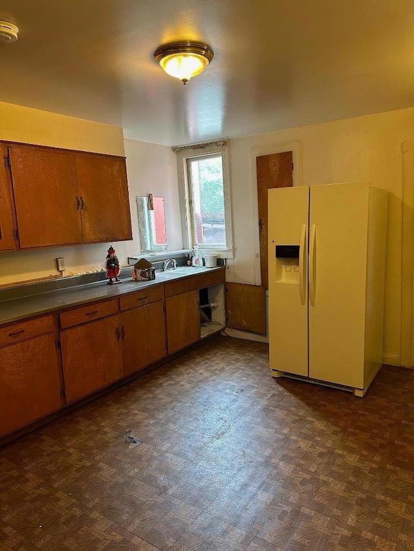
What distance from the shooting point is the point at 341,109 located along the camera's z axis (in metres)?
3.40

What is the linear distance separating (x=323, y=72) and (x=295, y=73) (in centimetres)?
18

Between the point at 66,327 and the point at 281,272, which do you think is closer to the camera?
the point at 66,327

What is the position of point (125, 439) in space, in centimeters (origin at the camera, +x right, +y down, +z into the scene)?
(-57, 114, 264)

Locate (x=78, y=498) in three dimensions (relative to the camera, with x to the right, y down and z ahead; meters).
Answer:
(-0.71, 1.23, 2.10)

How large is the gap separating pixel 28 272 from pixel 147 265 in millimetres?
1172

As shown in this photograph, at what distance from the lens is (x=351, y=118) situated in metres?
3.70

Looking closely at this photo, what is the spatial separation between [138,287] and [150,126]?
1569 millimetres

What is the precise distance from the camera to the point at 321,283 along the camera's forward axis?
3.16 meters

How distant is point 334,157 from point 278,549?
3.37m

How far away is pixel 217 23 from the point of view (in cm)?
180

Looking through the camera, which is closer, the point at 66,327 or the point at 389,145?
the point at 66,327

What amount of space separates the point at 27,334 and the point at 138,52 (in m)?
1.92

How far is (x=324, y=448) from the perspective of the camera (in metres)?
2.44

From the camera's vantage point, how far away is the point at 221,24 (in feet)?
5.92

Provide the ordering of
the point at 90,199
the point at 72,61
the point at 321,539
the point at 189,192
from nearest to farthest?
the point at 321,539 < the point at 72,61 < the point at 90,199 < the point at 189,192

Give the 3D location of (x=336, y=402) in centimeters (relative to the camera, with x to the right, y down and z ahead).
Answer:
(103, 102, 305)

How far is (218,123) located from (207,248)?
5.47 ft

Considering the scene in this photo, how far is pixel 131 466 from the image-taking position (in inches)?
92.3

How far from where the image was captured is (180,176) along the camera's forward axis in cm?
493

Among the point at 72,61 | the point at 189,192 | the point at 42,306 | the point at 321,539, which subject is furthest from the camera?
the point at 189,192

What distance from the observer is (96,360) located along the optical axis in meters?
3.13
